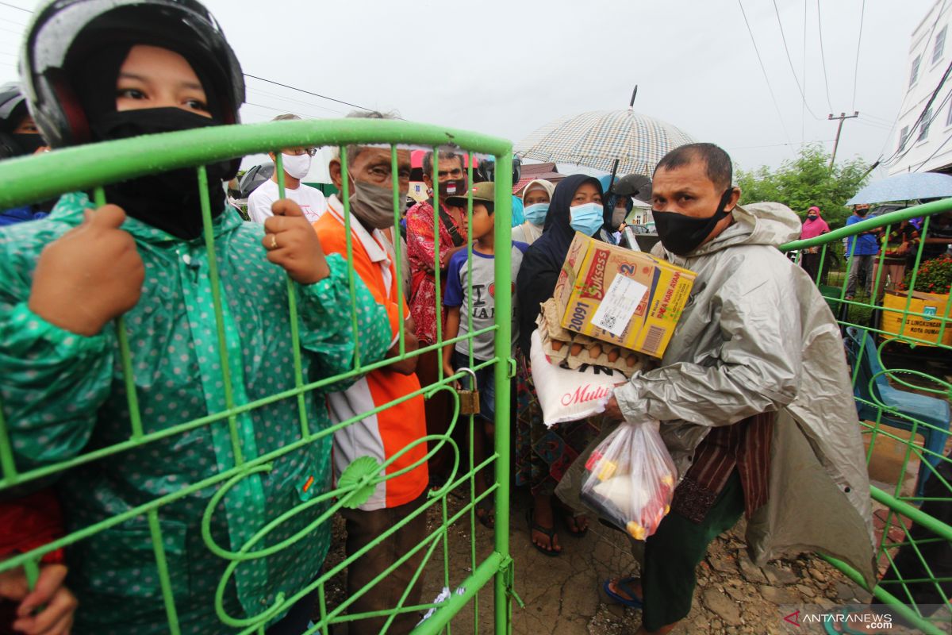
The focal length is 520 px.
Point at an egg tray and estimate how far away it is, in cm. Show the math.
Pixel: (584, 347)
Opposite edges: (536, 323), (646, 368)
Size in the image = √((646 - 536)² + (368 - 323)²) = 119 px
Physical size ≈ 31.1 cm
Depth = focal length · physical size / size in the image = 520 · 31.1 / 119 = 135.9 cm
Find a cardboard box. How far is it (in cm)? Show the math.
Pixel: (620, 295)
Opposite edges: (560, 273), (680, 316)
Size in the image = √((680 - 560)² + (316 - 273)²) = 127 px
Physical size ≈ 31.2 cm
Depth = focal length · physical size / size in the image = 520 · 31.2 / 127 = 127.7 cm
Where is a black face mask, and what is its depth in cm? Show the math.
Pixel: (170, 186)
Opposite edges: (125, 111), (200, 233)
Size in the image = √((200 - 125)² + (233 - 111)²) = 143 px
Physical size ≈ 21.8 cm
Depth = focal length · physical size / size in the image = 520 · 21.8 / 143 = 79.3 cm
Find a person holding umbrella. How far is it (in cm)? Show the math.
Pixel: (530, 425)
Opposite edges: (542, 552), (567, 177)
Size in the image = √((567 - 542)² + (552 - 177)²) = 376 px
Physical size ≈ 143.5 cm
Depth = focal length · physical size / size in the image = 520 · 143.5 / 376 = 198.5 cm
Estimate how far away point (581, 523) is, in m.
2.104
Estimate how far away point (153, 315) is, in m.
0.755
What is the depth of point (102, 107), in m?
0.800
